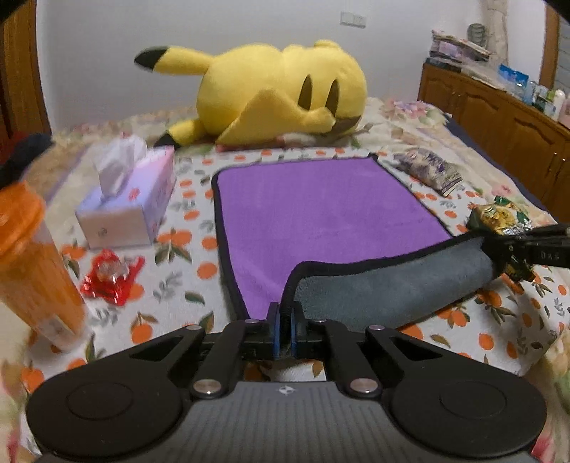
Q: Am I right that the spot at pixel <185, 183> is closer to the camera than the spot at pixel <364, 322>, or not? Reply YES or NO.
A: NO
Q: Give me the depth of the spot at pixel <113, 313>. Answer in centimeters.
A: The depth is 20.1 cm.
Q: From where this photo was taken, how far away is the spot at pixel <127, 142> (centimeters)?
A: The camera is 24.0 cm from the spot at pixel <127, 142>.
